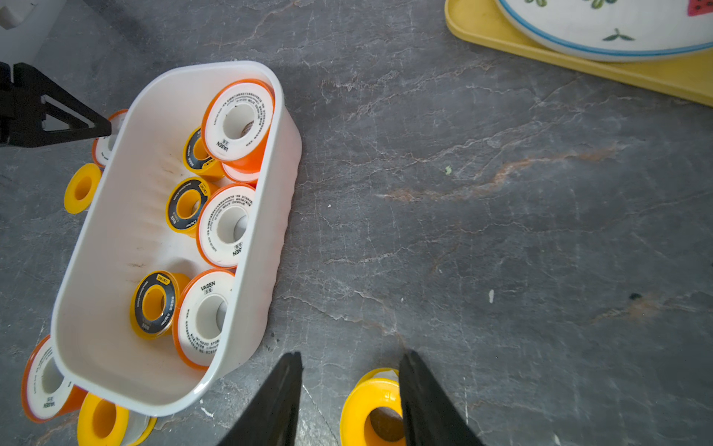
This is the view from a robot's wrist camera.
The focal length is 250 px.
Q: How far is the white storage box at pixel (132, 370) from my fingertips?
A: roughly 20.8 centimetres
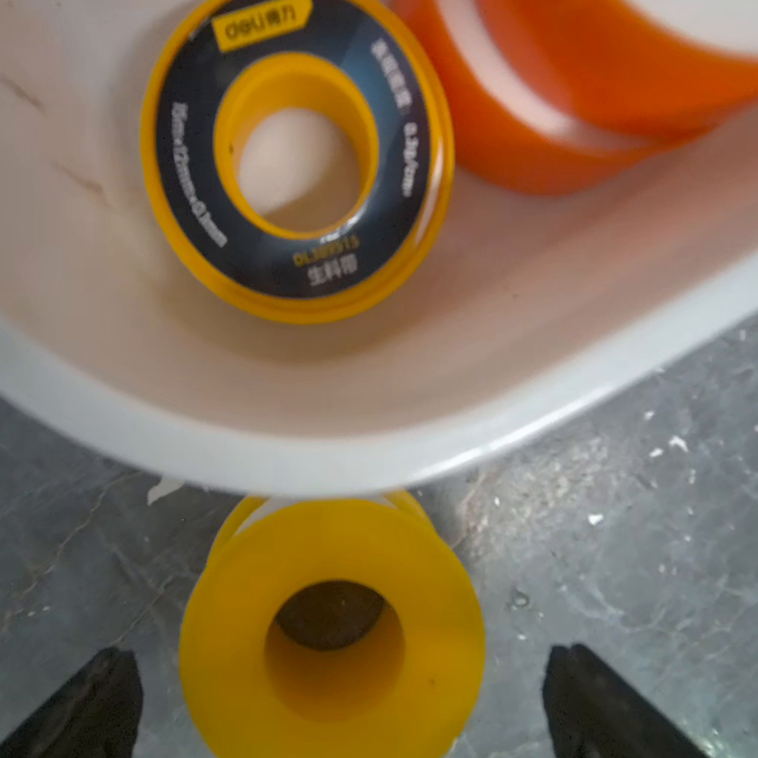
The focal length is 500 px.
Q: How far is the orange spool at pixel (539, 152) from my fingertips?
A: roughly 9.8 centimetres
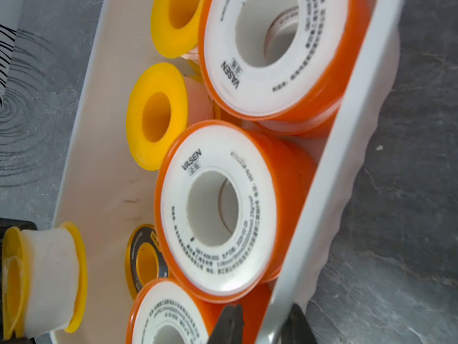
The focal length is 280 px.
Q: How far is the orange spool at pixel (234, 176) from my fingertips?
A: roughly 4.9 centimetres
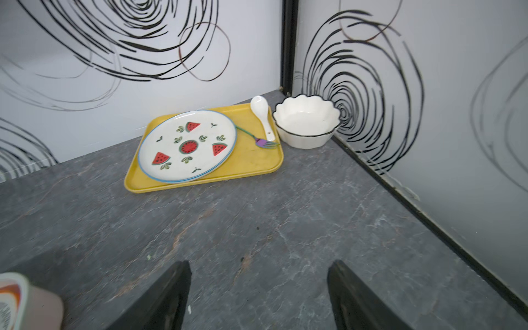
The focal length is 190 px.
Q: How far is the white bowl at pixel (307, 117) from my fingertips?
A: roughly 38.7 centimetres
